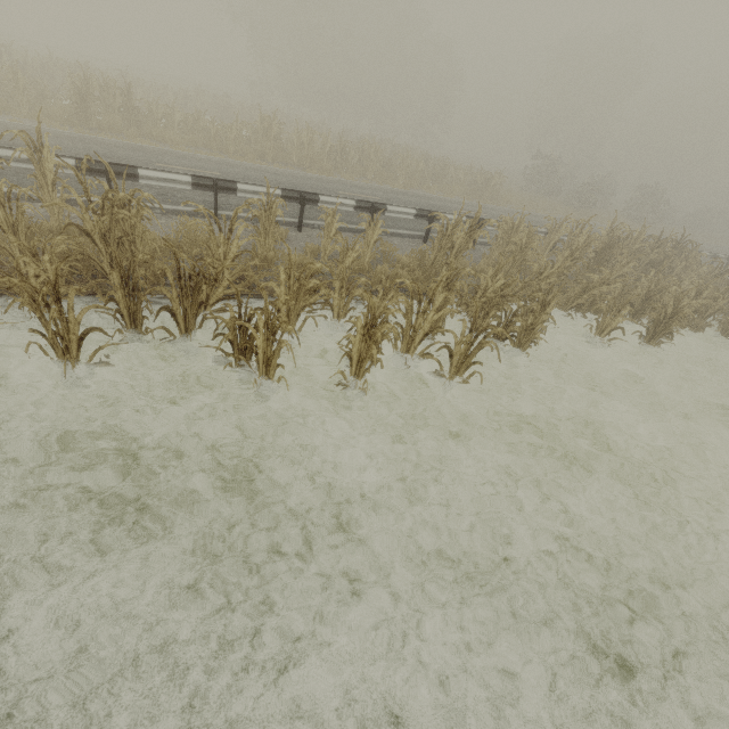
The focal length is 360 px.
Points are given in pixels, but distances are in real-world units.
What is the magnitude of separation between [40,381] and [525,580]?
6304mm

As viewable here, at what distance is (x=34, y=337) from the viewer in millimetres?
5008

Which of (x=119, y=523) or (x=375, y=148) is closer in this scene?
(x=119, y=523)

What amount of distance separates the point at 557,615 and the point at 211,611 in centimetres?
337

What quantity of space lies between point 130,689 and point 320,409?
11.2ft

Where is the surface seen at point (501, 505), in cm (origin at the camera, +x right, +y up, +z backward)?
(178, -182, -472)

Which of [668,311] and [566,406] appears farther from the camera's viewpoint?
[668,311]

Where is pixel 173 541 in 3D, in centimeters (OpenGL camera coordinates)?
(-182, -169, -347)

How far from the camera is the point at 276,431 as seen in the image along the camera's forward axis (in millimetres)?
4871

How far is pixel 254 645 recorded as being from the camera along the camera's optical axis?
297 cm

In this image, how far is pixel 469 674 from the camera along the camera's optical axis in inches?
124

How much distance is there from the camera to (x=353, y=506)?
4219 millimetres

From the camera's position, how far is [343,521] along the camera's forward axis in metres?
4.04

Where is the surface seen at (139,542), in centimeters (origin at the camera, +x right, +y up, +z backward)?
(-210, -166, -339)

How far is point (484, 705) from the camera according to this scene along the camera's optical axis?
2.99 meters

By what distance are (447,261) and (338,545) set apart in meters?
6.73

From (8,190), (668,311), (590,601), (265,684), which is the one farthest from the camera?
(668,311)

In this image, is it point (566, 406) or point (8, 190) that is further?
point (566, 406)

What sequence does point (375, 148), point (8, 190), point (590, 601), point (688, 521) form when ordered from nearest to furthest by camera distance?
1. point (590, 601)
2. point (8, 190)
3. point (688, 521)
4. point (375, 148)

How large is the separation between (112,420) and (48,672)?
98.6 inches
